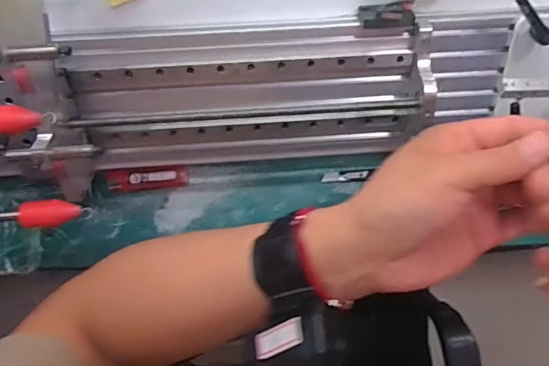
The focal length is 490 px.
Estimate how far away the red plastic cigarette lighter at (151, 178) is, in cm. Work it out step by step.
Edge pixels: (105, 181), (188, 178)
Actual size ~ 8.3 cm
Size in pixels = sqrt((188 - 105)**2 + (181 - 178)**2) = 83 px
Depth = focal length * actual size / size in pixels = 490 * 8.3 / 83 = 49.0 cm
